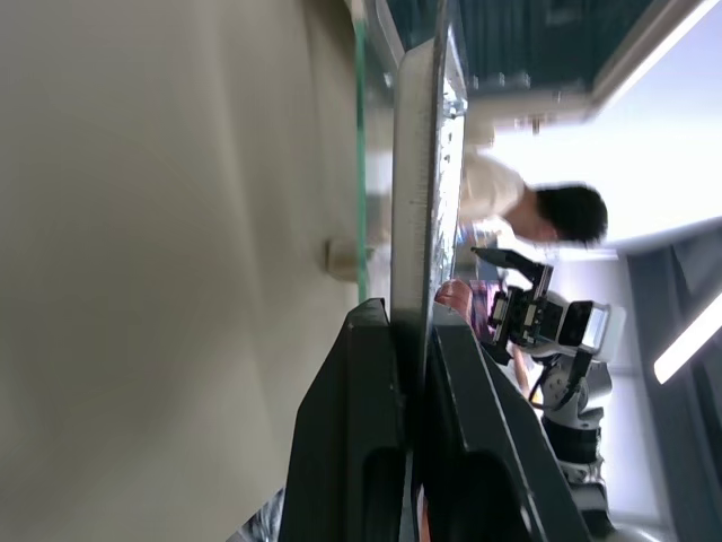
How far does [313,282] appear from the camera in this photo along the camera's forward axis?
192 millimetres

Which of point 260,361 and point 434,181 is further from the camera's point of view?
point 260,361

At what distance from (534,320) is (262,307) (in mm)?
327

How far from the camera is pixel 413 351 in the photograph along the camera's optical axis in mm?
70

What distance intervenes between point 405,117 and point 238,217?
8.5 centimetres

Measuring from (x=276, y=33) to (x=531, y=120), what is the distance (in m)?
0.32

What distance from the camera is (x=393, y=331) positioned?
72 mm

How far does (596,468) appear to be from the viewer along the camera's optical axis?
17.06 inches

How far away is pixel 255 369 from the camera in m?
0.15

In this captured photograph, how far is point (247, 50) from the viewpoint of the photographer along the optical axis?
14.0 cm

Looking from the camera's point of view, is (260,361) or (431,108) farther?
(260,361)

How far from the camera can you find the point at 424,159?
0.06 metres

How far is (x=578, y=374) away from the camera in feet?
1.37

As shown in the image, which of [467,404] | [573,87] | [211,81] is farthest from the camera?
[573,87]

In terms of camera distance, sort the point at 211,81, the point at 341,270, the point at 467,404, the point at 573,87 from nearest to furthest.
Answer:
the point at 467,404 < the point at 211,81 < the point at 341,270 < the point at 573,87

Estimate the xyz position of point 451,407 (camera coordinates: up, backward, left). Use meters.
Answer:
(-0.019, -0.061, -0.013)

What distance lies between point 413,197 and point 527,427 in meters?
0.04

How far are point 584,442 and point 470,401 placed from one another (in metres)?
0.45

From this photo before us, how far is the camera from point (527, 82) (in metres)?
0.38

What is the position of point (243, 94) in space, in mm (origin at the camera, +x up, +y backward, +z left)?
(56, -139, 37)

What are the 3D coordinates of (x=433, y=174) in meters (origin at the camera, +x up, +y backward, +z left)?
(0.014, -0.064, -0.011)

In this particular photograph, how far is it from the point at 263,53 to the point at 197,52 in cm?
3.6

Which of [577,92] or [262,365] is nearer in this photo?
[262,365]
